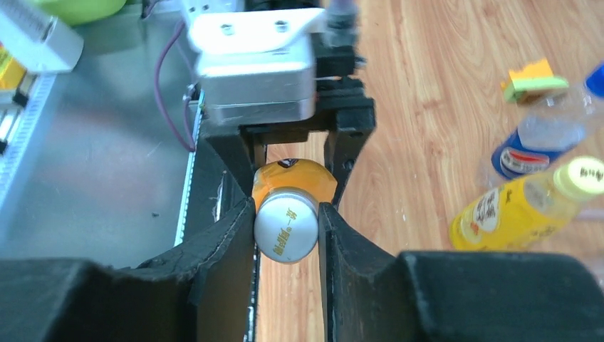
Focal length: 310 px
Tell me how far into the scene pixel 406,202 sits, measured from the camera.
It's 45.7 cm away.
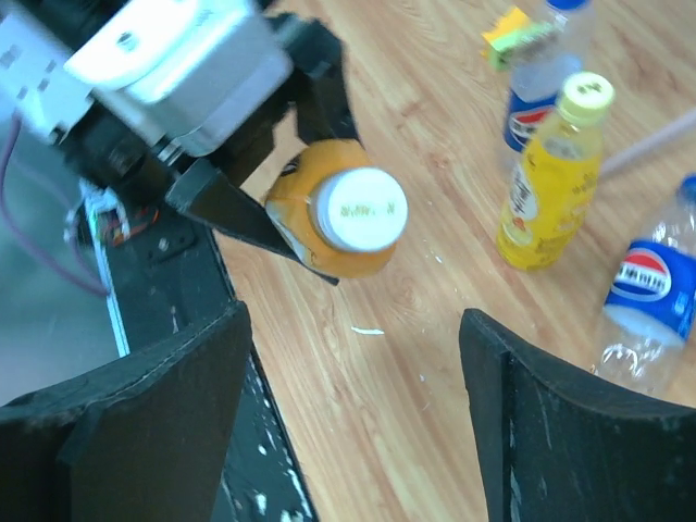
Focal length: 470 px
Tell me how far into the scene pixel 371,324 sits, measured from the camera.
It's 47.5 cm away.
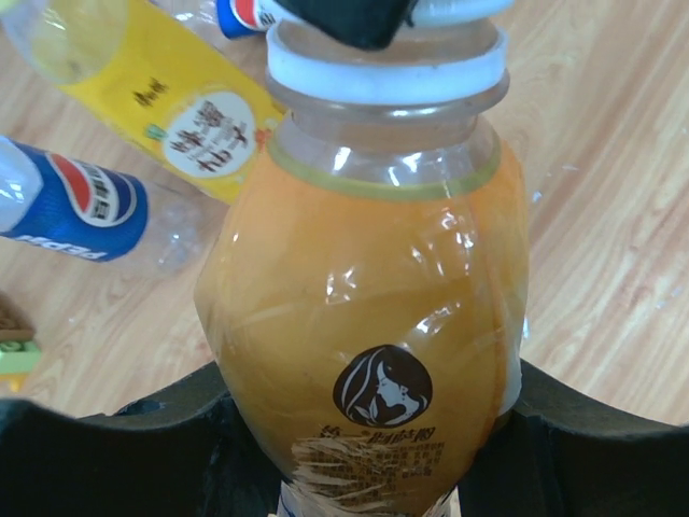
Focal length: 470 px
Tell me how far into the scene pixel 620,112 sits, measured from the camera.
It's 27.2 cm away.
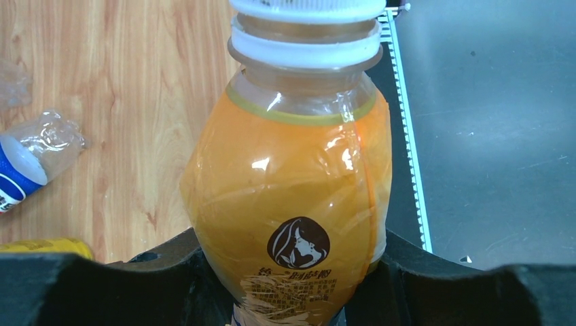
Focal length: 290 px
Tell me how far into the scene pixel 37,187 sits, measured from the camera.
It's 32.7 cm away.
